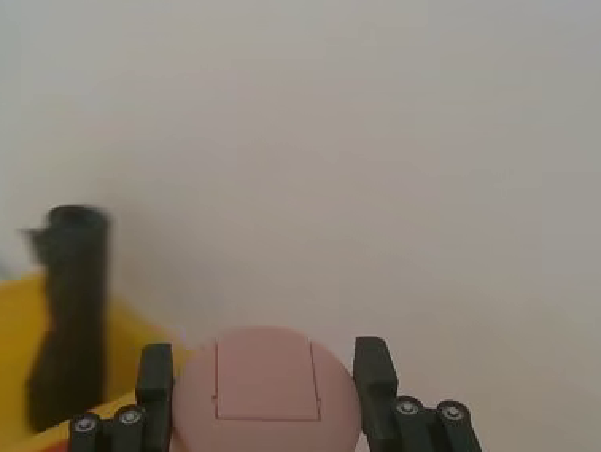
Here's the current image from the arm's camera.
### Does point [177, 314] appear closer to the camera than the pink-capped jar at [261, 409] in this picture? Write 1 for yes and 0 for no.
0

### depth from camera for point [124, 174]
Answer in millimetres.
437 millimetres

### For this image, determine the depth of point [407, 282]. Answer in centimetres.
29.4 centimetres

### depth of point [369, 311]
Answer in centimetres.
31.4 centimetres

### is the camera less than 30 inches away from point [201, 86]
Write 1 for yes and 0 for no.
1

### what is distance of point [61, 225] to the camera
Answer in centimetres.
36.3 centimetres

